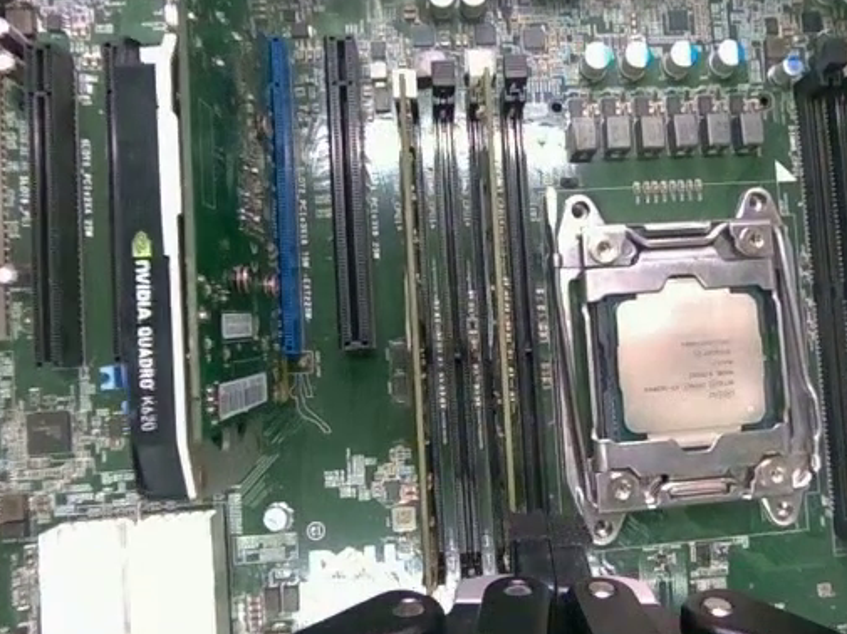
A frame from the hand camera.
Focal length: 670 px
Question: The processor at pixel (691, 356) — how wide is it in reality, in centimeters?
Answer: Roughly 4.4 cm.

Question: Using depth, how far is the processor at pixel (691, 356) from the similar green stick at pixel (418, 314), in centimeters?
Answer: roughly 8.0 cm

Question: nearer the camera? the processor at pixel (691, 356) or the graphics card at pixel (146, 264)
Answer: Should be the graphics card.

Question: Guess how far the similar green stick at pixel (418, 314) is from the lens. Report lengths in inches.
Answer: Its depth is about 7.6 in.

